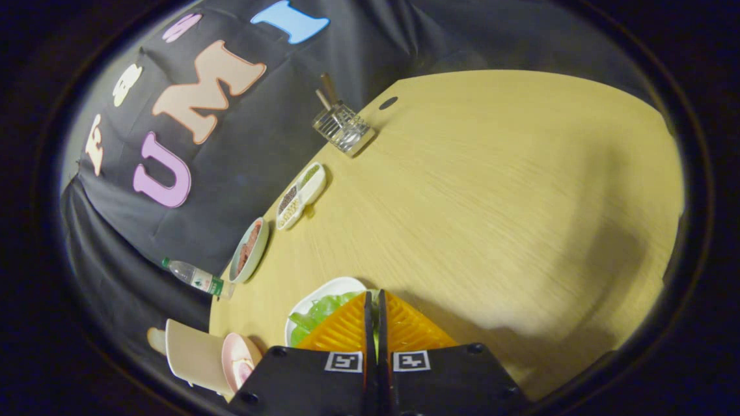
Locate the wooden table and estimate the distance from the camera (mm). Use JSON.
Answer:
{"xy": [509, 195], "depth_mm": 134}

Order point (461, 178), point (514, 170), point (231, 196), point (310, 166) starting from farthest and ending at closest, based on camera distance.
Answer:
point (231, 196) > point (310, 166) > point (461, 178) > point (514, 170)

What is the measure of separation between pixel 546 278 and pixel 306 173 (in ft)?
1.69

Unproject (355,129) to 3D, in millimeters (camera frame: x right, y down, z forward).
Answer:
(-28, -166, 367)

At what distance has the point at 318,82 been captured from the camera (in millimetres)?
588

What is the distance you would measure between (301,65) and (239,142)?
0.37 meters

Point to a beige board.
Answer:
(194, 353)

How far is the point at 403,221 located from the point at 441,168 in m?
0.07

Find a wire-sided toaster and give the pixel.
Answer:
(344, 127)

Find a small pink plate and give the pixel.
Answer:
[240, 359]

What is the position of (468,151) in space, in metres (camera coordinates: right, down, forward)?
(0.099, -0.066, 0.193)

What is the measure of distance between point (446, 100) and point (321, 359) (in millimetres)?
384

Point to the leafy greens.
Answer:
(317, 311)

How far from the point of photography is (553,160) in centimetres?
11.7

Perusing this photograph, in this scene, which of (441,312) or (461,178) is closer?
(441,312)

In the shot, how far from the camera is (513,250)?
0.11m

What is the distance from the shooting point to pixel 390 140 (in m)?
0.34

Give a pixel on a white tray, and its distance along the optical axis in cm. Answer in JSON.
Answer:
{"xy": [330, 288], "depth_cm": 19.8}

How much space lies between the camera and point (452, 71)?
2.006 feet

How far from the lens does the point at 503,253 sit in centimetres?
11.5

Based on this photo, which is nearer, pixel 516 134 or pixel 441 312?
pixel 441 312

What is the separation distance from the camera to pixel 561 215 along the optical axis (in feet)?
0.32

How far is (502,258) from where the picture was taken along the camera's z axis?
0.373 feet
